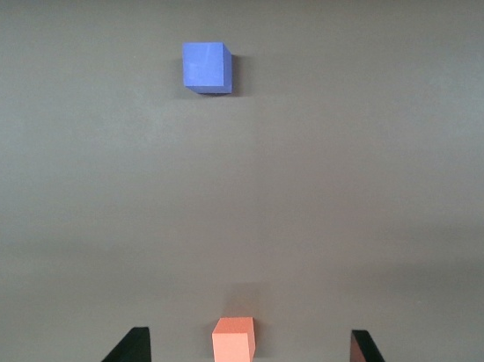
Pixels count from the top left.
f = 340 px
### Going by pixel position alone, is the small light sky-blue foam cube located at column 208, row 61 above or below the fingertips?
In the picture, the small light sky-blue foam cube located at column 208, row 61 is above the fingertips.

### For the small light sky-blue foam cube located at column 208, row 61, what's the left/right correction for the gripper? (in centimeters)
Probably 8.3 cm to the left.

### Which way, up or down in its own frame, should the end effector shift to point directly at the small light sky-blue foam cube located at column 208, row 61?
It's up in the gripper's frame.

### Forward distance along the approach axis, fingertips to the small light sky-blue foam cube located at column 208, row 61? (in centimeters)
Estimated 35.4 cm.

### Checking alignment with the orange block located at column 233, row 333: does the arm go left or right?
Left, that's it.

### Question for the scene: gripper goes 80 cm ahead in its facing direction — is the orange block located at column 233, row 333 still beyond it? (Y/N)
N.

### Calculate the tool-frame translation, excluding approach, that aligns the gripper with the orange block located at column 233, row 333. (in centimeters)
Move 5.6 cm to the left and 18.7 cm down.

